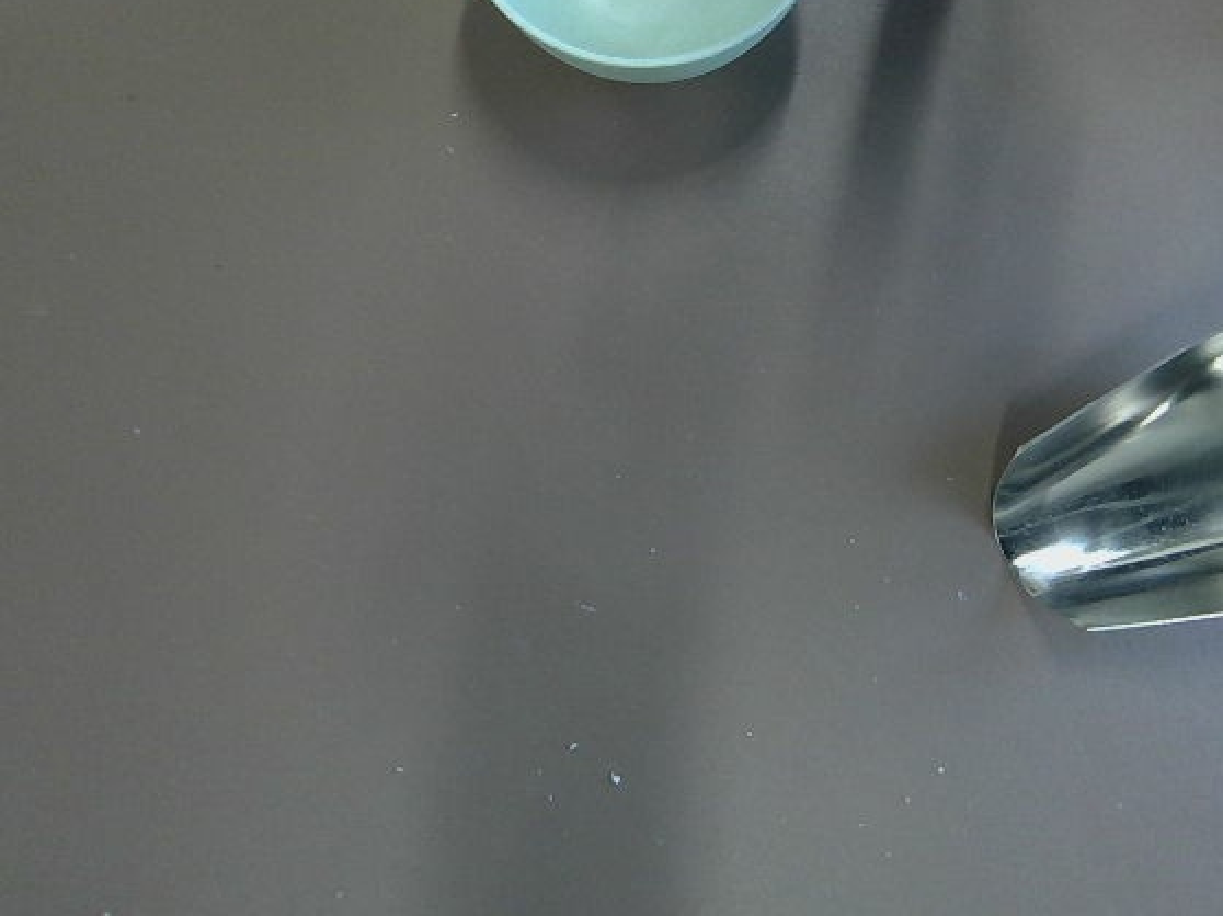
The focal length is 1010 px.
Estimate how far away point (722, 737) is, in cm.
37.1
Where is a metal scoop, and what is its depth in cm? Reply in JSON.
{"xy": [1206, 476], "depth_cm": 35.5}
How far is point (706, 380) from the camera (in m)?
0.389
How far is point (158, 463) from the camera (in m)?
0.389
